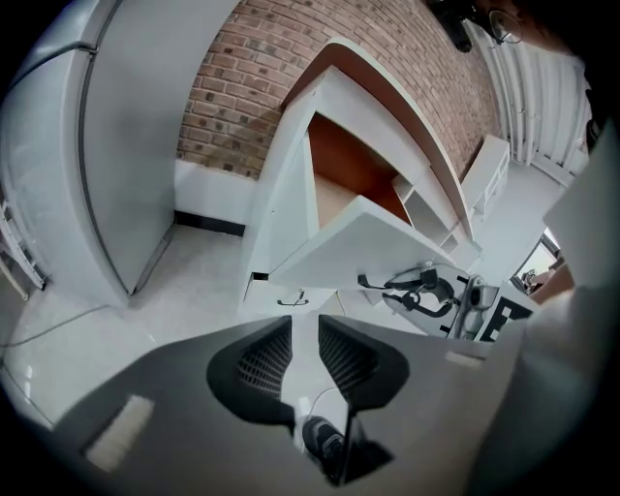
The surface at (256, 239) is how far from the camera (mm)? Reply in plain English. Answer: The surface at (256, 239) is at a depth of 316 mm.
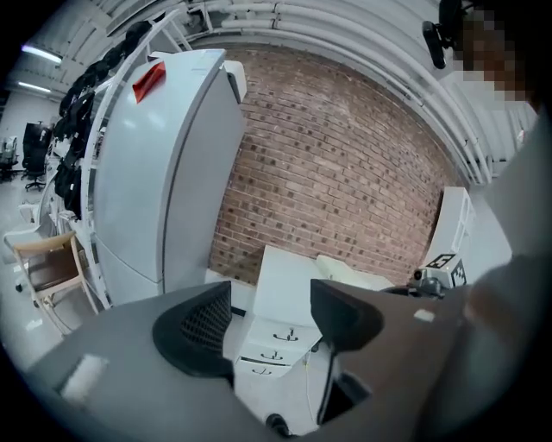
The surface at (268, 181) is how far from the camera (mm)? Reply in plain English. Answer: The surface at (268, 181) is at a depth of 890 mm.
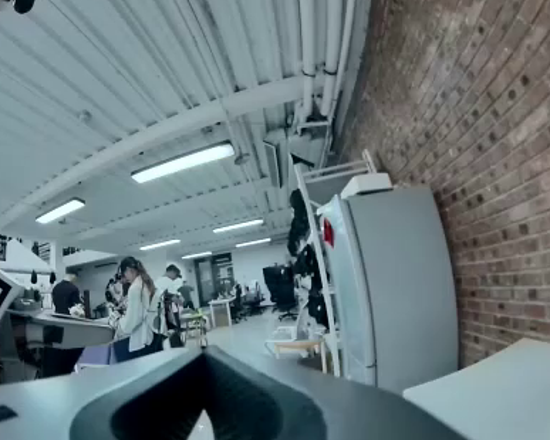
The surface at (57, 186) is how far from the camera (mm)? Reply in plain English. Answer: The surface at (57, 186) is at a depth of 1942 mm.
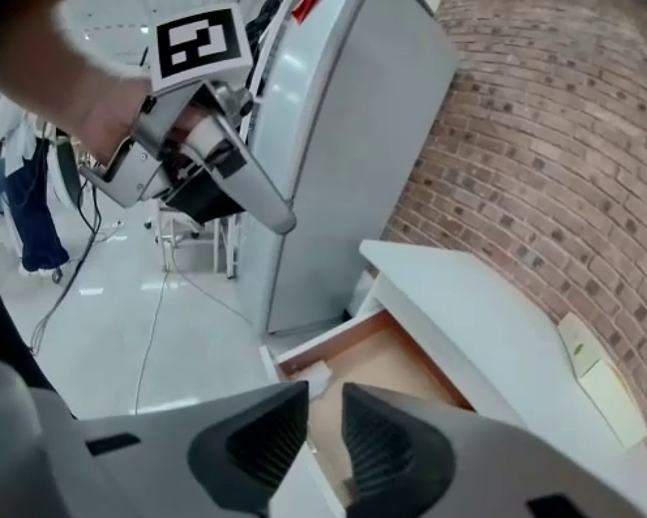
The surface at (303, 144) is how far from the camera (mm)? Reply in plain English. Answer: The surface at (303, 144) is at a depth of 536 mm.
